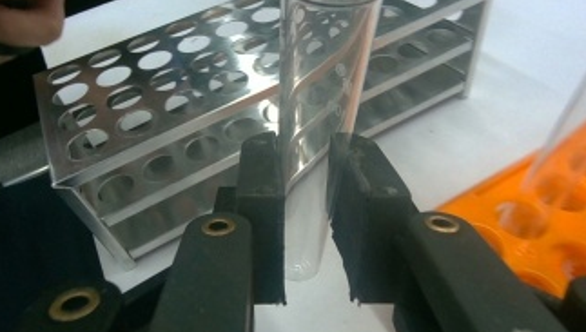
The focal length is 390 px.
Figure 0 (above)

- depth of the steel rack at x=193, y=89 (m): 0.188
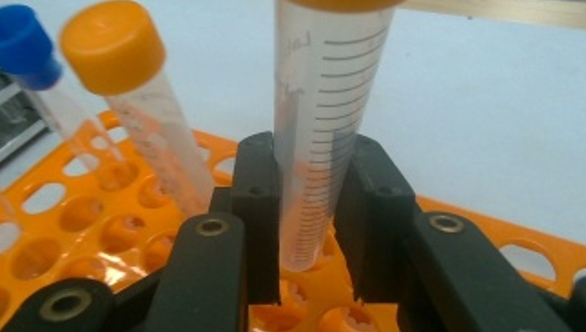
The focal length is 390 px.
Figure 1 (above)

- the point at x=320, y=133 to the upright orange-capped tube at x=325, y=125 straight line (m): 0.002
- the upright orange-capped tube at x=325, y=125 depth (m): 0.062
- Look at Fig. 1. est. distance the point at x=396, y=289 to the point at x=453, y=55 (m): 0.265
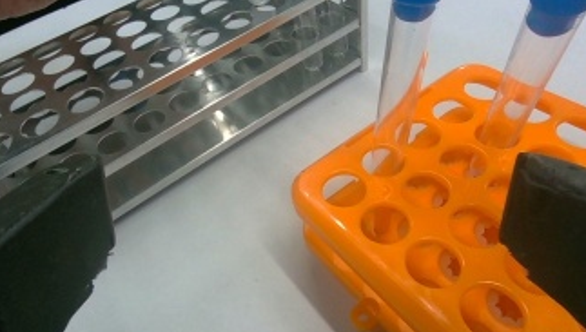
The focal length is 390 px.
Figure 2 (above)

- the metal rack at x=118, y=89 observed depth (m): 0.194
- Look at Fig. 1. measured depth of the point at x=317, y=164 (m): 0.070
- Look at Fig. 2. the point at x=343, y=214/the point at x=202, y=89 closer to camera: point at x=343, y=214
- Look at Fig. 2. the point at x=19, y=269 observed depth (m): 0.058
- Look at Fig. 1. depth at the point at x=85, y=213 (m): 0.157
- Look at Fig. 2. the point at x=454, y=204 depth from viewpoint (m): 0.150
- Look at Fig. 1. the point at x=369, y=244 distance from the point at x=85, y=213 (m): 0.127
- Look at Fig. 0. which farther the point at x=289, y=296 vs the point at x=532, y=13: point at x=532, y=13
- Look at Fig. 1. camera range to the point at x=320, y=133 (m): 0.064
